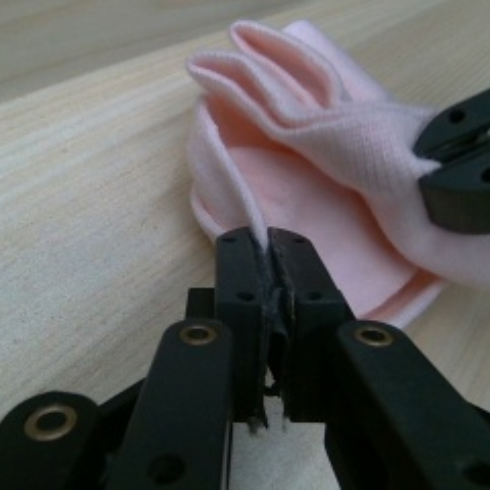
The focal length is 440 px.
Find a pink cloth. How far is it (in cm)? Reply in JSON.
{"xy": [305, 166], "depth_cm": 11.1}
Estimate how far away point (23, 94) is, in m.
0.13
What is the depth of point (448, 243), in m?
0.10
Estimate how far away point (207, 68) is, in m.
0.10
